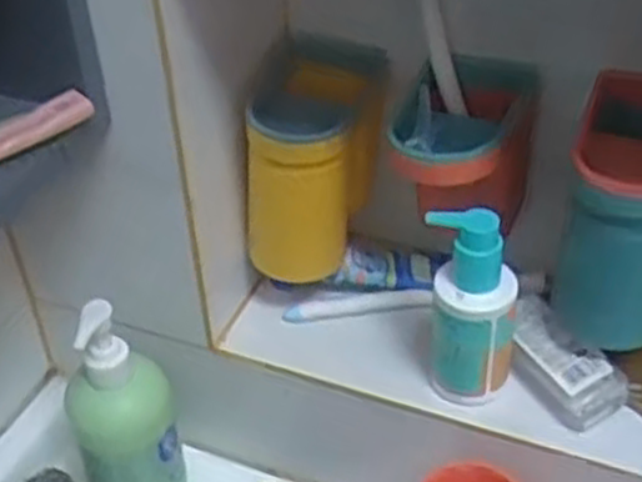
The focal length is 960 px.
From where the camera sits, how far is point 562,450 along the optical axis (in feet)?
1.892

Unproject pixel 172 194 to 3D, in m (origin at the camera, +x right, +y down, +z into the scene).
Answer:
(-0.091, -0.029, 0.588)

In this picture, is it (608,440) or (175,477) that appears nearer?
(608,440)

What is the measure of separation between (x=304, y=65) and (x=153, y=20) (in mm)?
131

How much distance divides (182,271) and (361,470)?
20.0 centimetres

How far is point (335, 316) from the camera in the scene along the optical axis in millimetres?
657

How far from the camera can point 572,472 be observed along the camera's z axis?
585 millimetres

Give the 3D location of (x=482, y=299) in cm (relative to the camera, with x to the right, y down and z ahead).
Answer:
(9.4, 3.4, 56.2)

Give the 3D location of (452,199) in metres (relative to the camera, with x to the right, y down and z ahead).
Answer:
(0.077, -0.024, 0.570)

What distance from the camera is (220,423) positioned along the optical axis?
69.5 cm

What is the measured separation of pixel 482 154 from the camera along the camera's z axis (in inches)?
21.63

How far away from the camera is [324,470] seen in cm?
70.6

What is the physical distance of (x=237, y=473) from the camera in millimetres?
702

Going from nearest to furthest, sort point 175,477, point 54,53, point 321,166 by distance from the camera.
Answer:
point 54,53 → point 321,166 → point 175,477

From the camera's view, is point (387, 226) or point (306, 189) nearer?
point (306, 189)

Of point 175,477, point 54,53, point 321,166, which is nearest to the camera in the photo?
point 54,53

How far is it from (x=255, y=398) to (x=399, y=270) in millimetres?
135

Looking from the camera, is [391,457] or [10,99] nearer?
[10,99]

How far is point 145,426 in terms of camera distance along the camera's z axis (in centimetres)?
62.4

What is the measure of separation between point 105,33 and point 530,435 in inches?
13.42

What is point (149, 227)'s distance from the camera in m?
0.613

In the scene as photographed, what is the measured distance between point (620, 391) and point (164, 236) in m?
0.298

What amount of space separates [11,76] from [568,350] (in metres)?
0.370
